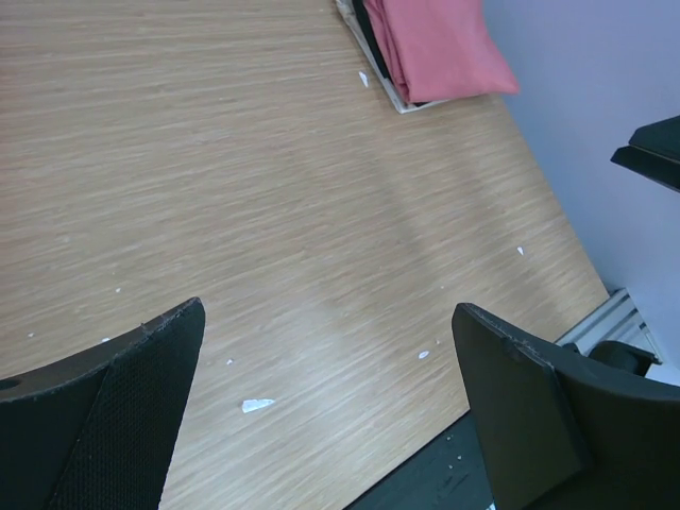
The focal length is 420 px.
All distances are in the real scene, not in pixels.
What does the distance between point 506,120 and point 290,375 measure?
2.069ft

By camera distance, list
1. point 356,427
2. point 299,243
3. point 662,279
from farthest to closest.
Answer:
point 662,279 > point 299,243 > point 356,427

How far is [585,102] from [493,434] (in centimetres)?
78.9

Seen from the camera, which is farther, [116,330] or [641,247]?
[641,247]

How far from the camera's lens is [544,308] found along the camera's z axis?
0.68 m

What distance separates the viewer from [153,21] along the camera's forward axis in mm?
536

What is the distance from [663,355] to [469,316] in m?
0.86

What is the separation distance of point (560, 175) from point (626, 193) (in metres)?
0.12

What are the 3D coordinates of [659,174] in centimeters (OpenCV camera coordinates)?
(28.4, -7.4, 36.8)

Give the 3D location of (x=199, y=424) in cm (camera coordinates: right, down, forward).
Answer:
(-14.2, 16.8, 41.6)

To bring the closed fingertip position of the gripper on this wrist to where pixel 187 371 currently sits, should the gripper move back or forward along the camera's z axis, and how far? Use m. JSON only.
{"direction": "back", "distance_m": 0.020}

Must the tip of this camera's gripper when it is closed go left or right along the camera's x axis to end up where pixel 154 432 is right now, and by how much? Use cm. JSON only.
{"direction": "left", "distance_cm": 4.4}

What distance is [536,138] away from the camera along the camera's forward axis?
0.81 meters

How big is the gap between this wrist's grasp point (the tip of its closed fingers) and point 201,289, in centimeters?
34.3

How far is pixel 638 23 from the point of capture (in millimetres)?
632

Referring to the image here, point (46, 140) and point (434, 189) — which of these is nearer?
point (46, 140)

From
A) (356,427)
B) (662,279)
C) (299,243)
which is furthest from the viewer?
(662,279)

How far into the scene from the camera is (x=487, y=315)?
12.6 centimetres

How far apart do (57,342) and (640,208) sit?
0.86 meters

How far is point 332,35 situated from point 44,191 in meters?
0.48

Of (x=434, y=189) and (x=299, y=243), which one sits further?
(x=434, y=189)

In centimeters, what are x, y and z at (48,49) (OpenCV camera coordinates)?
(-33.2, -23.6, 46.8)

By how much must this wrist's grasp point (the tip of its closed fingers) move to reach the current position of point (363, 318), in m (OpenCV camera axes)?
(0.032, 0.059, 0.382)

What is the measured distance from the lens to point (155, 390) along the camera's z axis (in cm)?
10.6

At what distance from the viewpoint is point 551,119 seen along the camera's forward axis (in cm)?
77.9

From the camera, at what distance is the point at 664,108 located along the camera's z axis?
0.64 meters

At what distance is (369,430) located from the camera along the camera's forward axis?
488 mm
